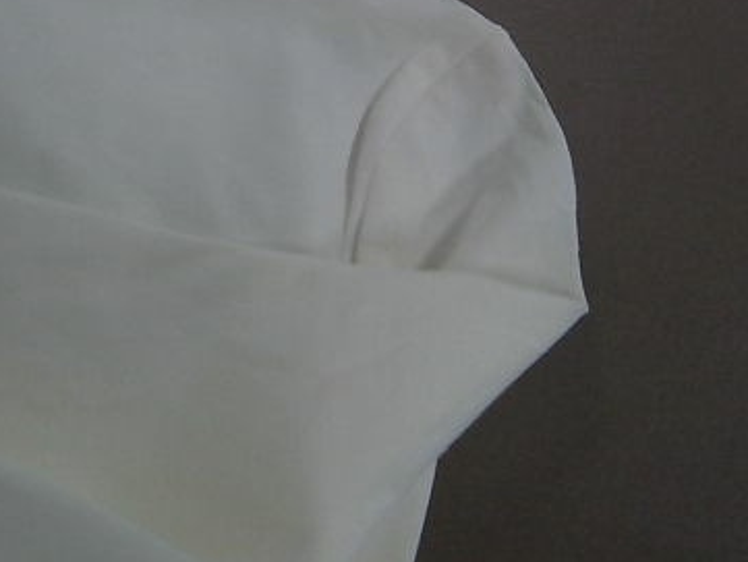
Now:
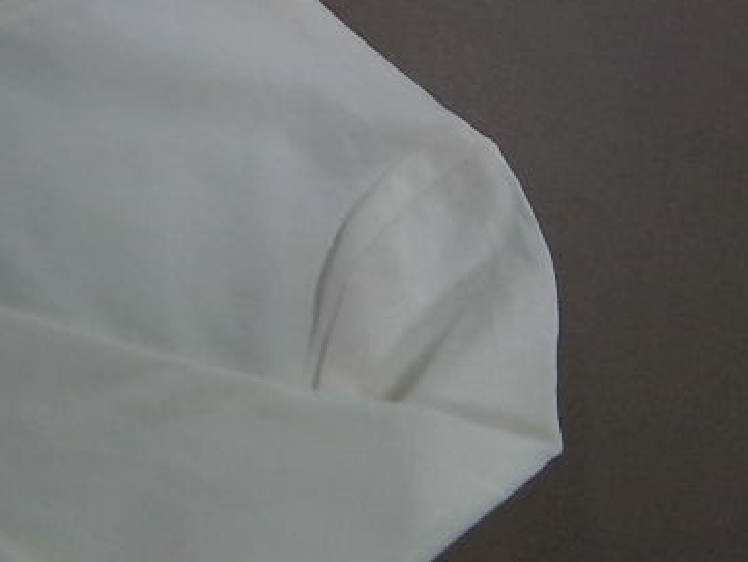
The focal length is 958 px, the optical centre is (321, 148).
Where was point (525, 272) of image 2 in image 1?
[541, 149]
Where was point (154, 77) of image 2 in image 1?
out of view
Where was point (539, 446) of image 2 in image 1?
[572, 305]
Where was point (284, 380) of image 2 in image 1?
[326, 259]
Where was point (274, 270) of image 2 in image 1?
[308, 157]
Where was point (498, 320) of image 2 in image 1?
[521, 194]
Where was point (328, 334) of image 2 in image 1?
[362, 215]
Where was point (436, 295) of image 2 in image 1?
[456, 176]
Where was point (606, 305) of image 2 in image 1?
[605, 181]
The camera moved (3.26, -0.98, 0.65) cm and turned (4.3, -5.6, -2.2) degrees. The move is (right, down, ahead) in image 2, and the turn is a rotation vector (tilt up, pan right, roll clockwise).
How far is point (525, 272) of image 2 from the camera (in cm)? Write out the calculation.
Same point in image 1: (541, 149)
Lens distortion: small
Corrected for the turn = (541, 149) rotated by (-4.3, 5.6, 2.2) degrees = (641, 233)
Shift in x = 641 - 525 = 116 px
Pixels from centre = 641 - 321 = 320 px
Depth = (focal length × move right - pixels from centre × move ahead) / shift = (958 × 3.26 - 320 × 0.65) / 116 = (3123.08 - 208) / 116 = 2915.08 / 116 = 25.1 cm
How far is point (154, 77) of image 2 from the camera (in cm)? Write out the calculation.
Same point in image 1: out of view, so can't triangulate
Depth by eye ≈ 25.1 cm
